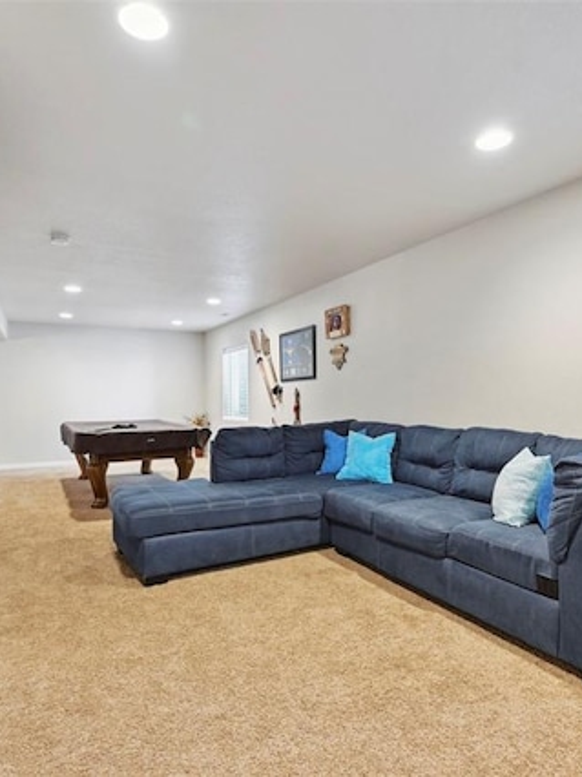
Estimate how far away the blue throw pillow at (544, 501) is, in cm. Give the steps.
Opposite edges: (551, 463), (539, 527)
Real size ≈ 32.8 cm
Size in pixels = √((551 - 539)² + (527 - 463)²) = 65 px
Focal length ≈ 500 px
Distance from the camera = focal length · real size / size in pixels = 500 · 32.8 / 65 = 252.3 cm
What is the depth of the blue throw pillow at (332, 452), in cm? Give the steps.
Opposite edges: (334, 431), (329, 475)
Real size ≈ 38.3 cm
Size in pixels = √((334 - 329)² + (475 - 431)²) = 44 px
Distance from the camera = focal length · real size / size in pixels = 500 · 38.3 / 44 = 435.2 cm
